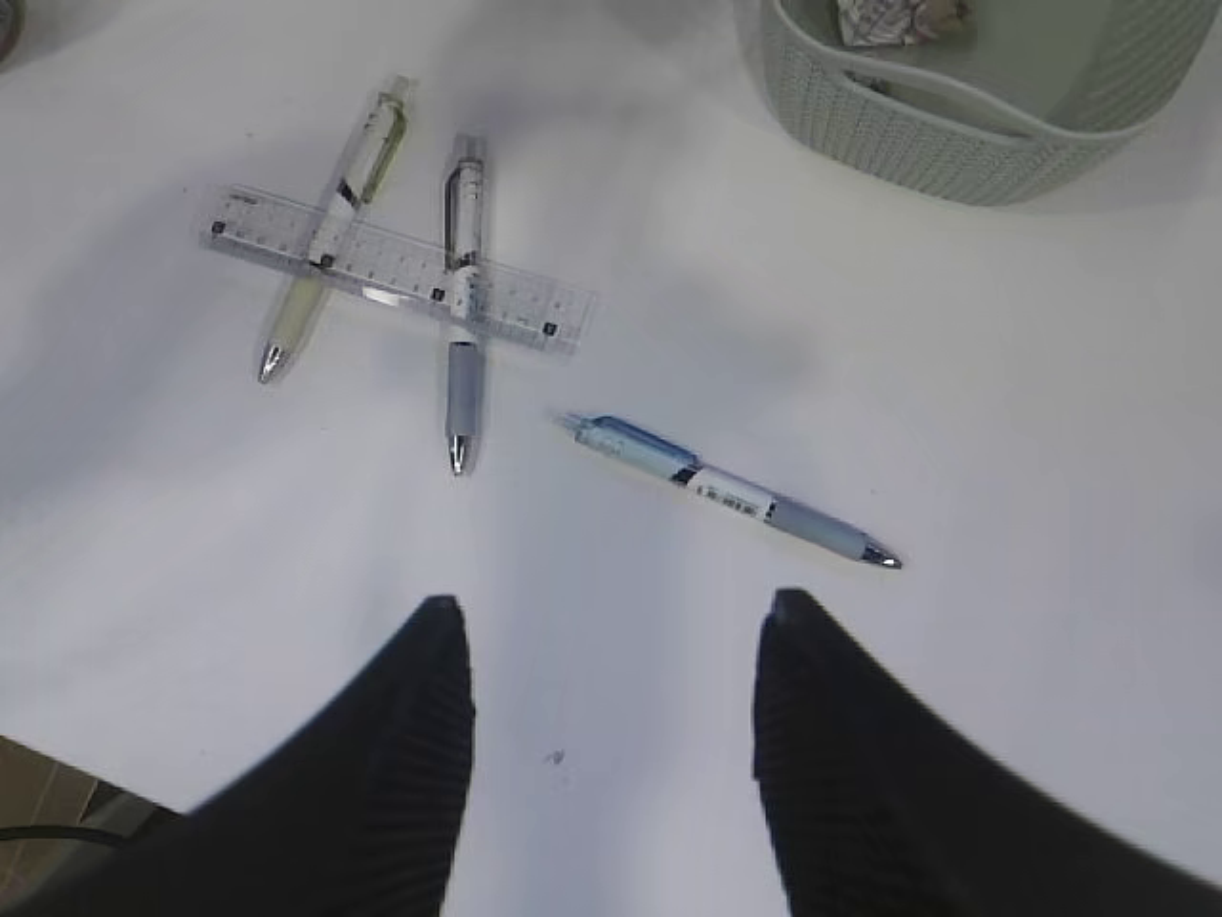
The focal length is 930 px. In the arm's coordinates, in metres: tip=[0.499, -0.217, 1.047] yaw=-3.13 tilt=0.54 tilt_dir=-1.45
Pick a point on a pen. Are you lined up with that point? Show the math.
Pen: at (613, 438)
Spot straight below the gripper: (636, 552)
Gap right in the picture ≈ -0.008 m
Gap up in the picture ≈ 0.046 m
Picture right, in the arm's axes = (cos(yaw), sin(yaw)) = (cos(-3.13), sin(-3.13)) = (-1.000, -0.012)
Picture up, in the arm's axes = (-sin(yaw), cos(yaw)) = (0.012, -1.000)
Move = gap right · picture right + gap up · picture up = -0.008 · (-1.000, -0.012) + 0.046 · (0.012, -1.000) = (0.009, -0.046) m
Goal = tip + move = (0.499, -0.217) + (0.009, -0.046) = (0.508, -0.263) m
Distance to move = √(0.009² + (-0.046)²) = 0.047 m
Lined up (within 0.02 m)? 0.047 ≥ 0.02, so no
